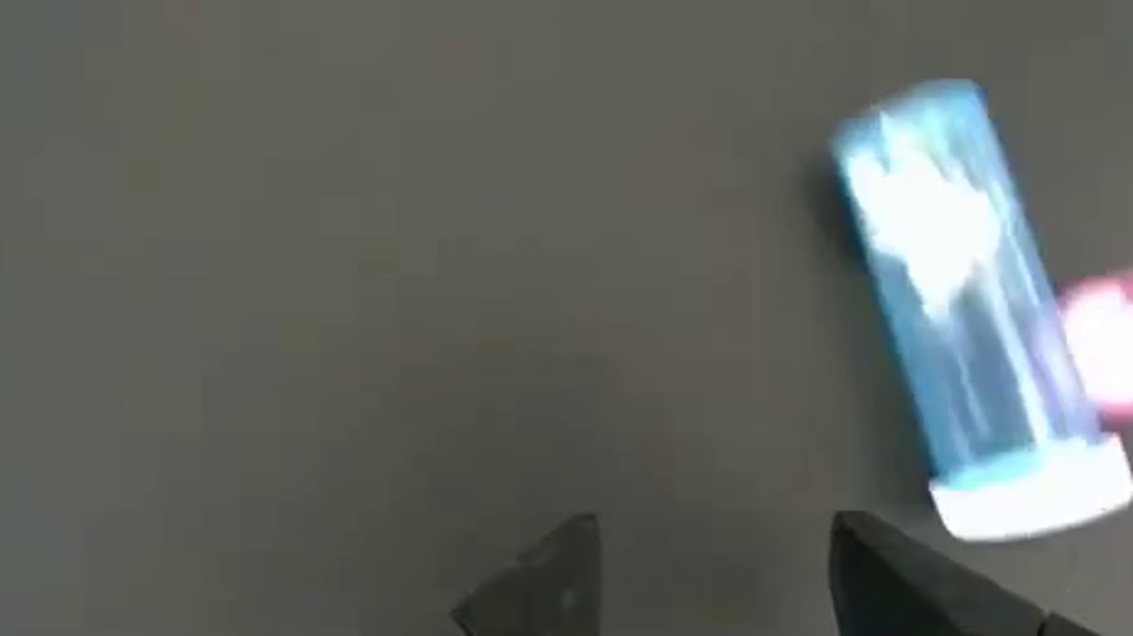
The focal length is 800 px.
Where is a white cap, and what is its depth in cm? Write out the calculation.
Pixel: (1072, 489)
Opposite edges: (942, 522), (1126, 466)
Size in pixels = sqrt((1126 - 942)^2 + (522 - 466)^2) = 192 px
Actual size: about 2.8 cm
Depth = focal length * actual size / size in pixels = 800 * 2.8 / 192 = 11.7 cm
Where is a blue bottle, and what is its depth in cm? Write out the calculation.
Pixel: (1031, 462)
Opposite edges: (893, 339), (1047, 288)
Size in pixels = sqrt((1047 - 893)^2 + (339 - 288)^2) = 162 px
Actual size: about 2.3 cm
Depth = focal length * actual size / size in pixels = 800 * 2.3 / 162 = 11.4 cm
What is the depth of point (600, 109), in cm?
13.0
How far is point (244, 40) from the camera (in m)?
0.123
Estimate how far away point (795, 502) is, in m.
0.132
